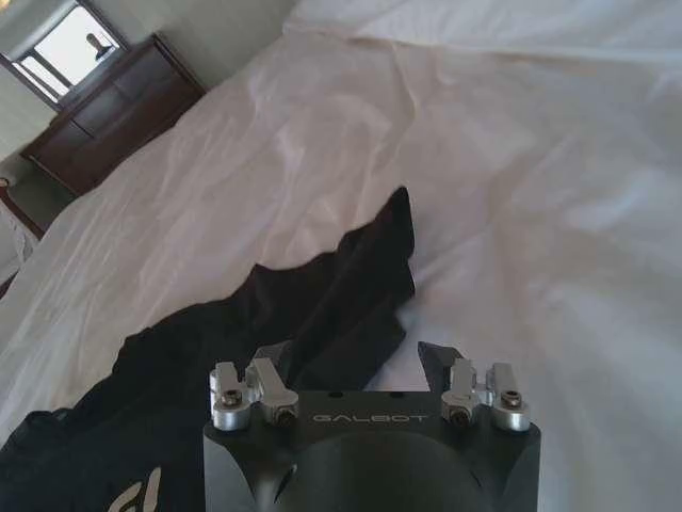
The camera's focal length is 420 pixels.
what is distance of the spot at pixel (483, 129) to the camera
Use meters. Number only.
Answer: 0.368
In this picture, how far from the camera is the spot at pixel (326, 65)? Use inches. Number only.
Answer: 30.2
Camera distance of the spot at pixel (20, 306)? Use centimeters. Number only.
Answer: 96.3
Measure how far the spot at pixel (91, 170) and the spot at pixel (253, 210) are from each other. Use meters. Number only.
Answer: 2.782
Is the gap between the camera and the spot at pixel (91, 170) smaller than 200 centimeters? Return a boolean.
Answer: false
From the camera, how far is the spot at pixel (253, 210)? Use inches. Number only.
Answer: 22.2
